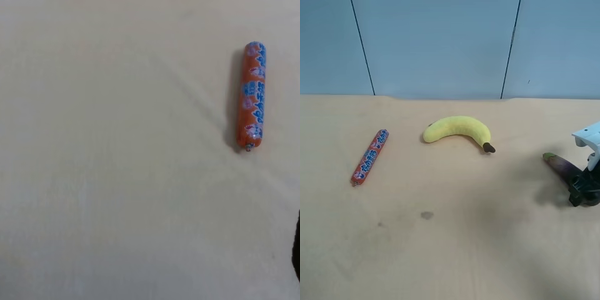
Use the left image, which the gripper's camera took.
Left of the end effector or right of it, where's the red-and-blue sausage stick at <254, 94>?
right
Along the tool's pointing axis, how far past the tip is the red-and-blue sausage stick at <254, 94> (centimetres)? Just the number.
32.4
